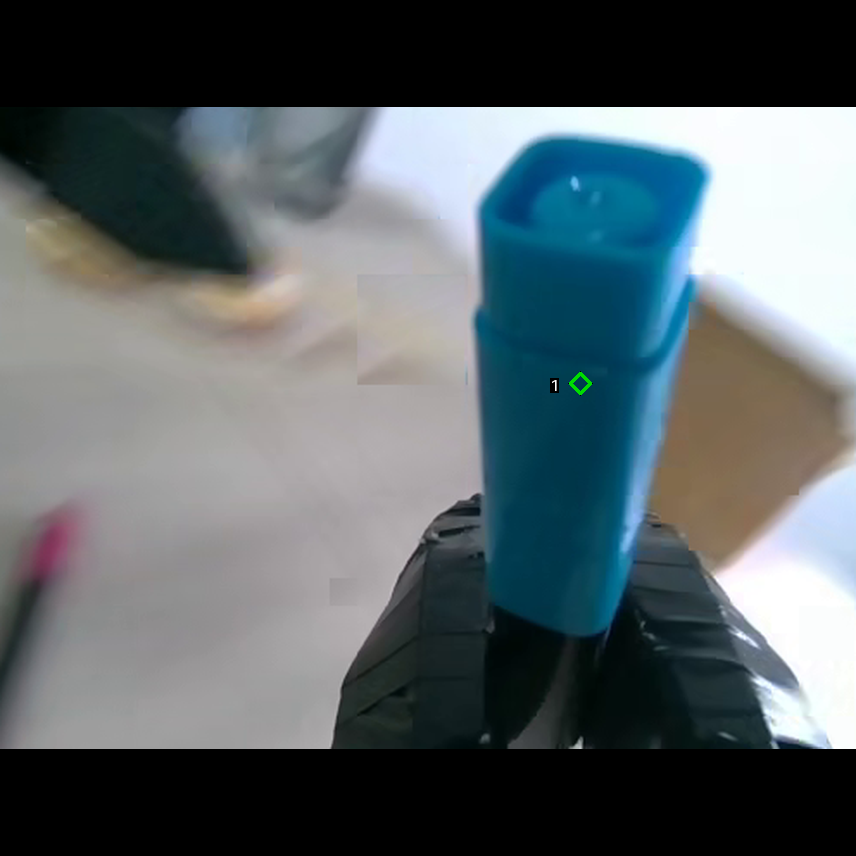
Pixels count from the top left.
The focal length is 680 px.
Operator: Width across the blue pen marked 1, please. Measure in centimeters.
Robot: Best guess: 1.5 centimeters.
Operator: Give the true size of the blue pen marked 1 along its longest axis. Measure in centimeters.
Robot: I'd say 4.2 centimeters.
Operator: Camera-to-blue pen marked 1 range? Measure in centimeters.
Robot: It's 5.2 centimeters away.
